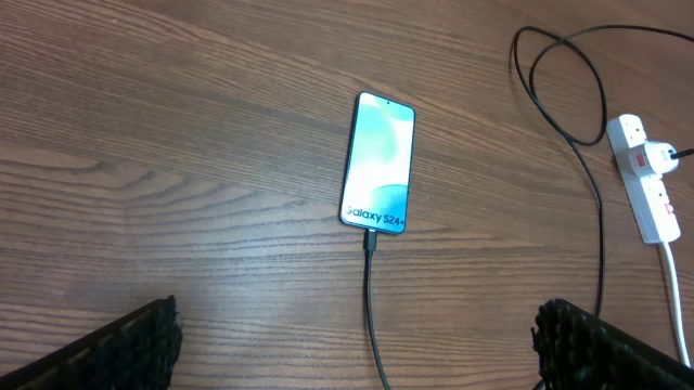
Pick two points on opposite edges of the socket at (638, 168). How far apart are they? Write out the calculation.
Actual size: about 20.4 cm
Edge pixels: (621, 115), (663, 241)
Size in pixels = sqrt((663 - 621)^2 + (241 - 115)^2) = 133 px
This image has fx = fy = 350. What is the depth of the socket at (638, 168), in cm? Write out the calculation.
Distance from the camera = focal length * actual size / size in pixels = 350 * 20.4 / 133 = 53.7 cm
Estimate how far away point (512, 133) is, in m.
0.492
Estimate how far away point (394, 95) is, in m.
0.432
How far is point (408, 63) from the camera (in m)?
0.453
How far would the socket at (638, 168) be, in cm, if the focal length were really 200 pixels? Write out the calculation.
Distance from the camera = focal length * actual size / size in pixels = 200 * 20.4 / 133 = 30.7 cm
